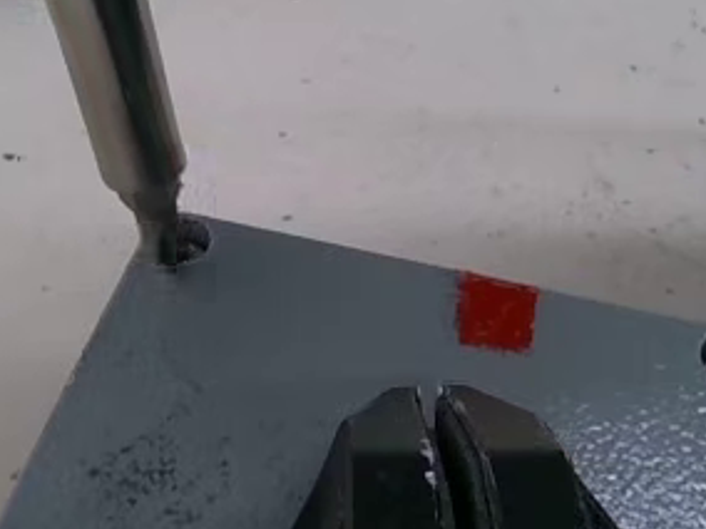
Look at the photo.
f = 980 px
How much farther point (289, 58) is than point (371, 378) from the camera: 12.9cm.
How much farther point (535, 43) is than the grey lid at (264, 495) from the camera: 14.5cm.
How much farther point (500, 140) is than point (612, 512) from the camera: 12.4cm.
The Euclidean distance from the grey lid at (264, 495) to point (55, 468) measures 2.2cm.
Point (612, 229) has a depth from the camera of 20.5cm.
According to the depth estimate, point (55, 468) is 9.8cm from the camera.
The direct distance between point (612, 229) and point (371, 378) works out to 11.3cm.
